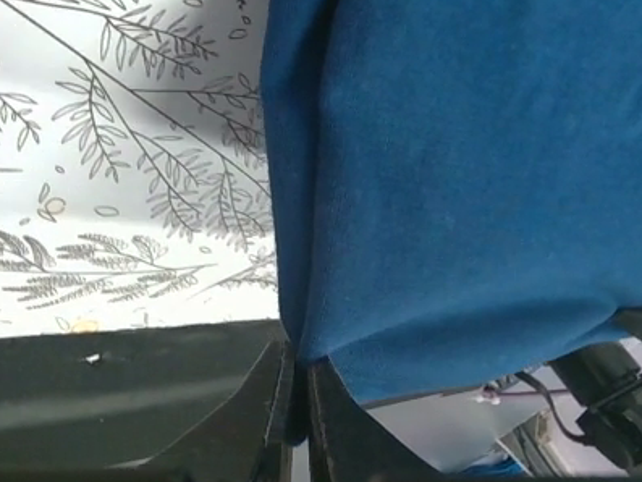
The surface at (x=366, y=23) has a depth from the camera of 16.1cm.
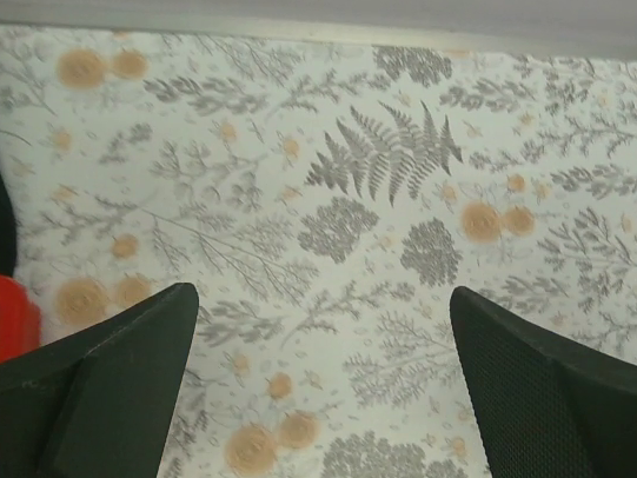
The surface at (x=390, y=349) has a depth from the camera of 40.4cm.
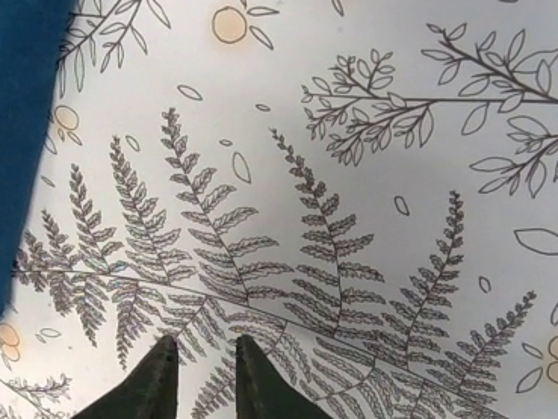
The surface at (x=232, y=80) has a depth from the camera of 14.5cm.
